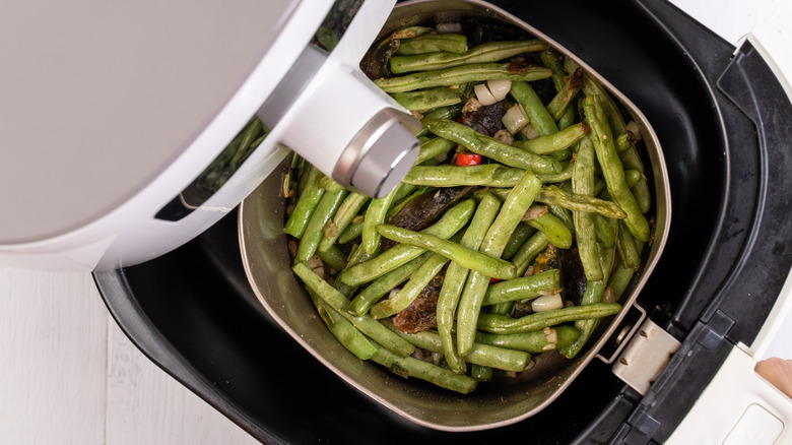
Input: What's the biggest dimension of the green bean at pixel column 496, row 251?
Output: Roughly 8.5 cm
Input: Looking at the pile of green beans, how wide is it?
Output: Roughly 16.6 cm
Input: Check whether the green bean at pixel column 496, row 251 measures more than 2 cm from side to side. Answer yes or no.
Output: No
